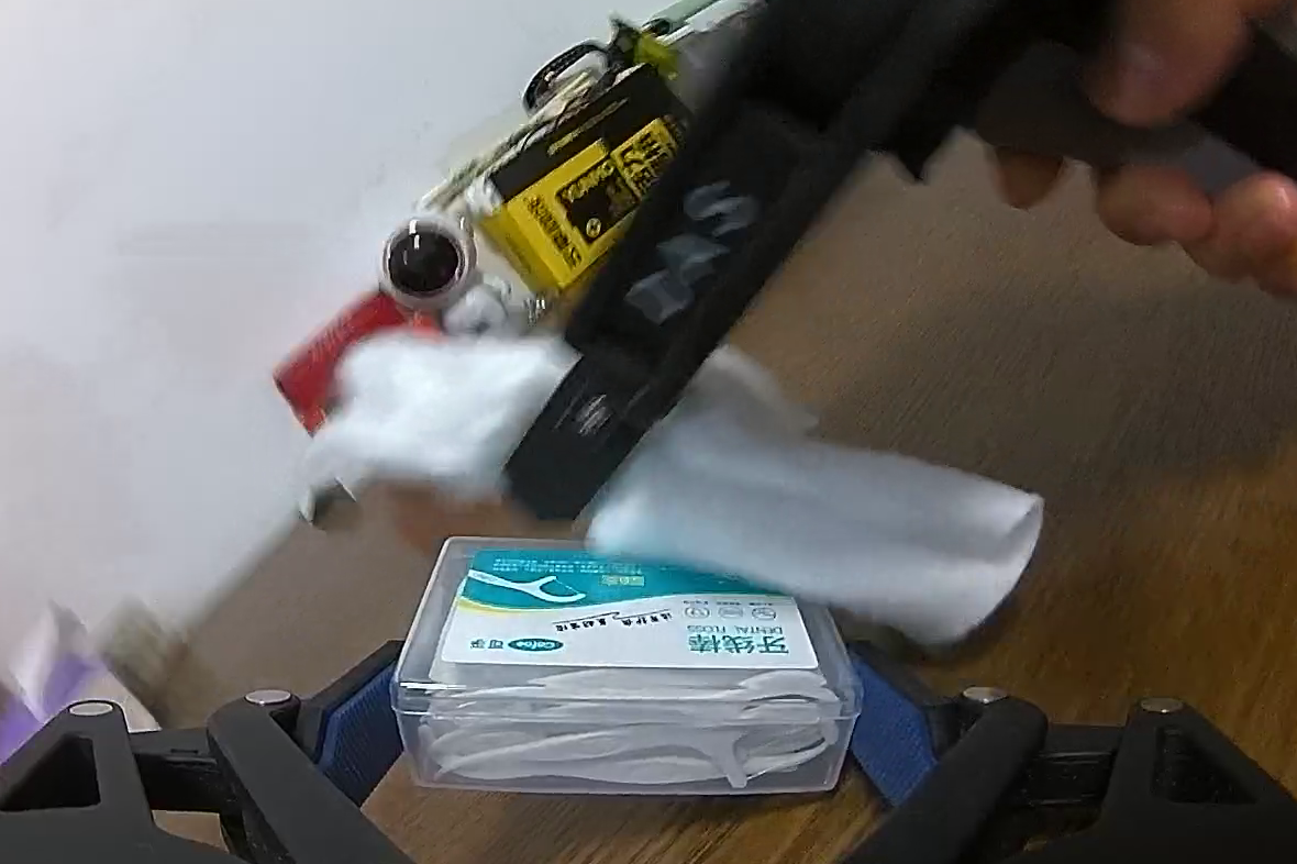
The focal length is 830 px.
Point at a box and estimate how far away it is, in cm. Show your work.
Pixel: (566, 668)
Opposite edges: (400, 658), (859, 687)
Apparent span = √((859 − 400)² + (687 − 658)²) = 460 px
Real span ≈ 7.3 cm
Depth = focal length × real span / apparent span = 830 × 7.3 / 460 = 13.2 cm
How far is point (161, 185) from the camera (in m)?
0.56
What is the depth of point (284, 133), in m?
0.60
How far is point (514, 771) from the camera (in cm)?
12.7
